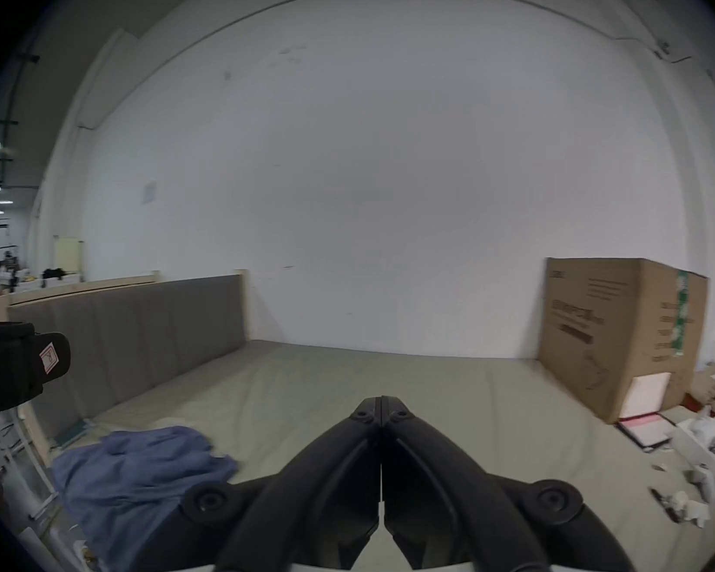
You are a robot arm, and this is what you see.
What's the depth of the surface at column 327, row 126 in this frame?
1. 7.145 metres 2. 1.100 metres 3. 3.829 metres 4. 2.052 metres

2.

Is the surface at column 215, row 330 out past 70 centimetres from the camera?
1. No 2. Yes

2.

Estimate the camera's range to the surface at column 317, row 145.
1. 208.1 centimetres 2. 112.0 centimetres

2.

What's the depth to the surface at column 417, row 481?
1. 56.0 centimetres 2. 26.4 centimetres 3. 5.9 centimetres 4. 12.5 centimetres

3.

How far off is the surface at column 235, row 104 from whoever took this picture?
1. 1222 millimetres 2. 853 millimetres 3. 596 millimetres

1.

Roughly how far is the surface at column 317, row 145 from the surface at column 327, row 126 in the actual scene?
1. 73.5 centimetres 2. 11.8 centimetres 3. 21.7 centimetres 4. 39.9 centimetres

2.

